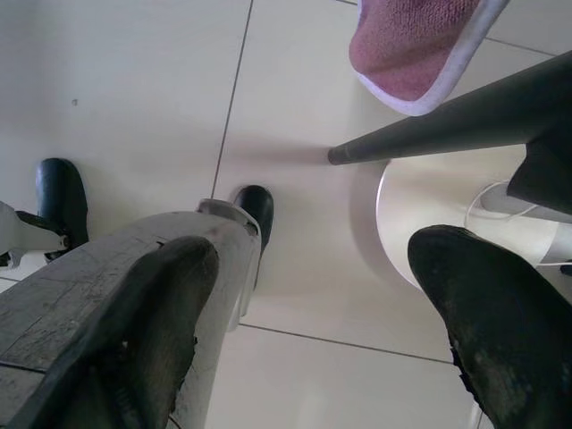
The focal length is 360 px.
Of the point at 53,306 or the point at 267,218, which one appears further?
the point at 267,218

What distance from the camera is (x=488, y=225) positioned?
57.0 centimetres

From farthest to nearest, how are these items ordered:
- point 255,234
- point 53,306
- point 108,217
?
point 108,217 > point 255,234 > point 53,306

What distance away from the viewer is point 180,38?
1.977 feet

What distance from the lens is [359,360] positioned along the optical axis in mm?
667

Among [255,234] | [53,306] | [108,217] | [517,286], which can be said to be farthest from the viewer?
[108,217]

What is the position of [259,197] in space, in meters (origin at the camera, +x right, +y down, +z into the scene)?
(-0.043, -0.017, 0.585)

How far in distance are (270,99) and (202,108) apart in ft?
0.381

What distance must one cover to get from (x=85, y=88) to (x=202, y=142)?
0.698 ft

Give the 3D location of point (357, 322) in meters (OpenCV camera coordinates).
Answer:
(0.130, 0.208, 0.657)

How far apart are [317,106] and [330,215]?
18.9 centimetres

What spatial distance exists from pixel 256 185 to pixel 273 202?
0.176 ft

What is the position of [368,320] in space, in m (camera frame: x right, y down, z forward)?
(0.151, 0.204, 0.657)

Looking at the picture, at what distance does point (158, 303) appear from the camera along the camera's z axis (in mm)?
72

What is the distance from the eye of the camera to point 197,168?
620 mm

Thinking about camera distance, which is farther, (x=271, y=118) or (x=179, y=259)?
(x=271, y=118)

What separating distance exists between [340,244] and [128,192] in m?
0.380

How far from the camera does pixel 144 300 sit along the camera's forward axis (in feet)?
0.228

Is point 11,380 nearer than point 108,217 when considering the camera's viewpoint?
Yes

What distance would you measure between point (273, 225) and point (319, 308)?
0.572ft

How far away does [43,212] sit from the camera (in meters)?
0.567

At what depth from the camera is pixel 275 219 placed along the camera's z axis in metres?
0.636

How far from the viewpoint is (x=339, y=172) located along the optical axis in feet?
2.053
